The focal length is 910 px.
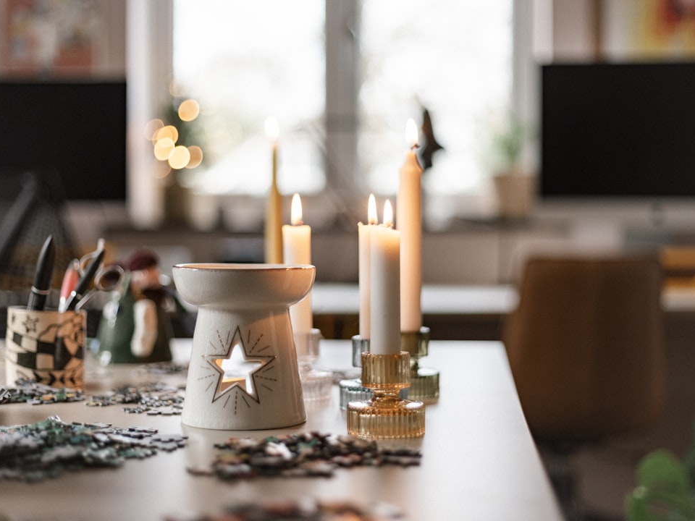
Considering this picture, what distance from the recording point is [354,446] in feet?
2.10

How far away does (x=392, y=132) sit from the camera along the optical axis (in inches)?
146

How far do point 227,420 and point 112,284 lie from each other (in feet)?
2.03

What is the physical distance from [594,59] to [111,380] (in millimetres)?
2955

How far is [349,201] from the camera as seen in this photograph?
12.0 feet

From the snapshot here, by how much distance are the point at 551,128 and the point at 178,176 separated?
1.43m

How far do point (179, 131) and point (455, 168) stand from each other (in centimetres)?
110

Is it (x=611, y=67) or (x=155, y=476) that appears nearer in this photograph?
(x=155, y=476)

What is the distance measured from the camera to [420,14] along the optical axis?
144 inches

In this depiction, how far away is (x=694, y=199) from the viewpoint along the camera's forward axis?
3.15 meters

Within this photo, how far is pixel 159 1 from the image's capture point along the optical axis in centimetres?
377

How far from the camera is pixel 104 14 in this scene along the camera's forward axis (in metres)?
3.61

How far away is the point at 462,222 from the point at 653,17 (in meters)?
1.06

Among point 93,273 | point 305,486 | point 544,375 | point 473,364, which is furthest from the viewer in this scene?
point 544,375

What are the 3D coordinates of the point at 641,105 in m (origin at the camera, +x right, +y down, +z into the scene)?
(1.02, -0.54, 3.16)

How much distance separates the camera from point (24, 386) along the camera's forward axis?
0.89 meters

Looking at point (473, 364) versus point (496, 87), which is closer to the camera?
point (473, 364)

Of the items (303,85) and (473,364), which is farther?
(303,85)

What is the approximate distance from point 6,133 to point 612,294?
2183 millimetres

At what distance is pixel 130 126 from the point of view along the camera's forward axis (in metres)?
3.56

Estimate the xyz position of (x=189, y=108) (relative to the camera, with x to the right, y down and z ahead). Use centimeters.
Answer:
(-61, -58, 350)

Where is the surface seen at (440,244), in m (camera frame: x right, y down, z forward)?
(0.36, -0.06, 3.56)

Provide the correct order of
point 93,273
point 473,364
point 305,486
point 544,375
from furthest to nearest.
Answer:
point 544,375, point 473,364, point 93,273, point 305,486
